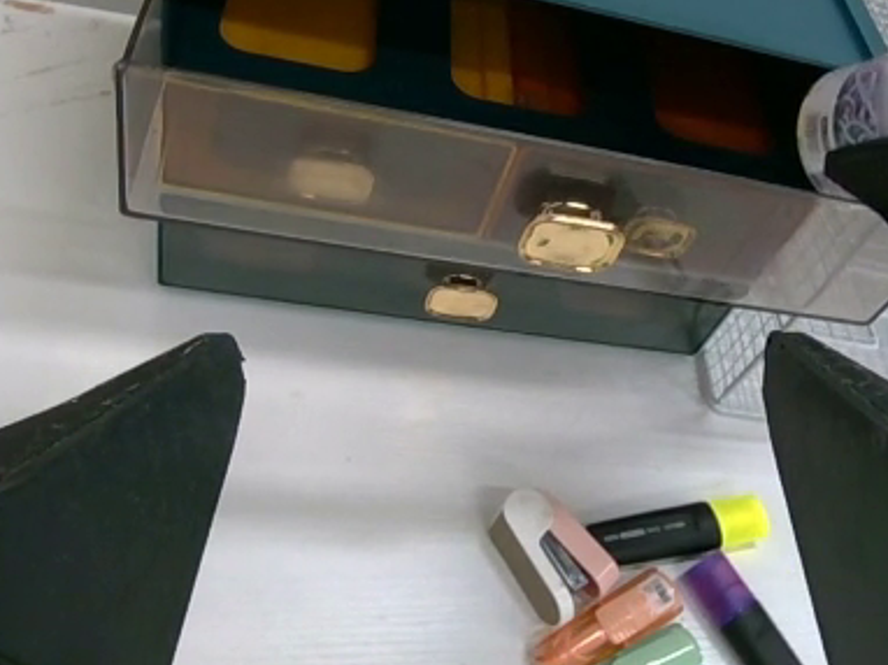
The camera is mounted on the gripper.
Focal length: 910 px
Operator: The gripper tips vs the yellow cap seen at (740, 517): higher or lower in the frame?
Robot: higher
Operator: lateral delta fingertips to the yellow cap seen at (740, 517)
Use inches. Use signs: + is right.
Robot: +4.8
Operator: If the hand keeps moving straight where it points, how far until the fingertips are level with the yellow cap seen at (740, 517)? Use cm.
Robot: 11.9
